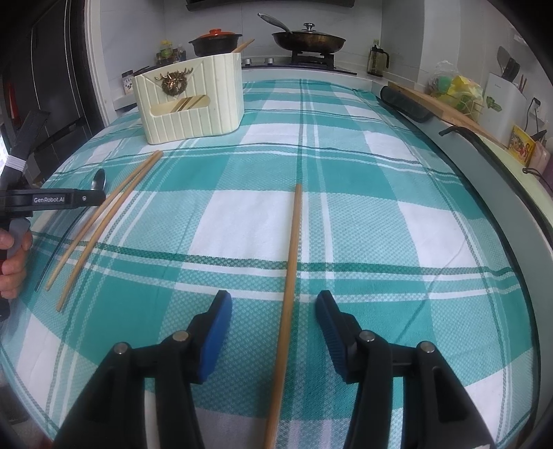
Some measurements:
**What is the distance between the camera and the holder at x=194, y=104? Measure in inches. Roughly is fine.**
9 in

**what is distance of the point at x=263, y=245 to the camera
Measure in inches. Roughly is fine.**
6 in

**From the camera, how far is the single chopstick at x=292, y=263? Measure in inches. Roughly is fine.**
6 in

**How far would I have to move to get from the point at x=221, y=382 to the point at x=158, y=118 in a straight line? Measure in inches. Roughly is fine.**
13 in

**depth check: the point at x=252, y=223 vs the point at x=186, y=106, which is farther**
The point at x=186, y=106

